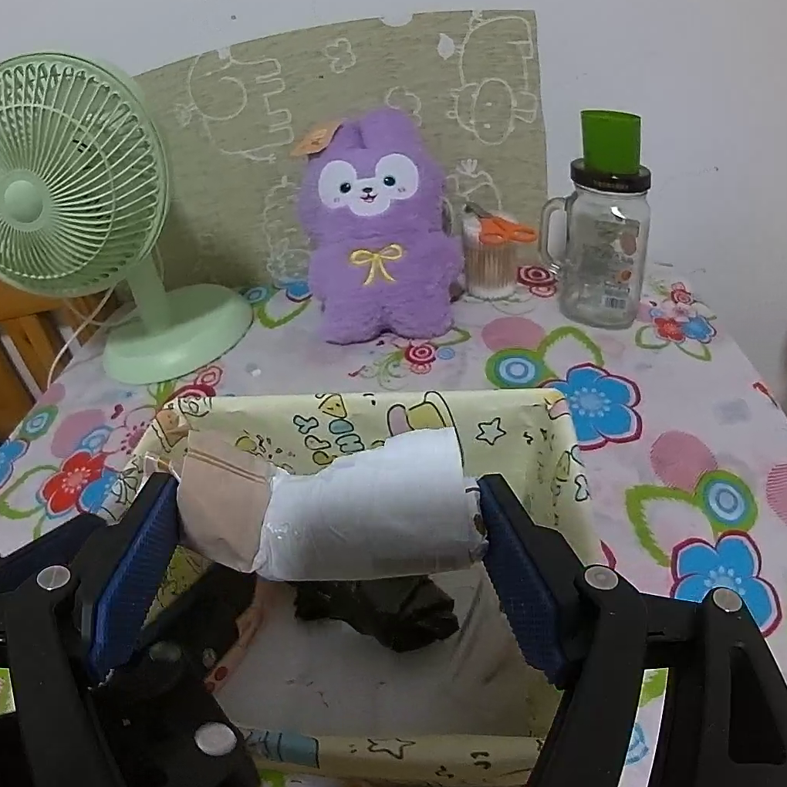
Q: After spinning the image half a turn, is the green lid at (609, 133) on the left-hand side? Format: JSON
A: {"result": "yes"}
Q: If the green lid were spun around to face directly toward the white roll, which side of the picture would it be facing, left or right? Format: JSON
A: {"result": "left"}
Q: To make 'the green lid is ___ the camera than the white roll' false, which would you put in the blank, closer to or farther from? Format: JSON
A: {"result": "closer to"}
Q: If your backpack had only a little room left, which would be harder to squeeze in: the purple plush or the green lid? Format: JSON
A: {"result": "the purple plush"}
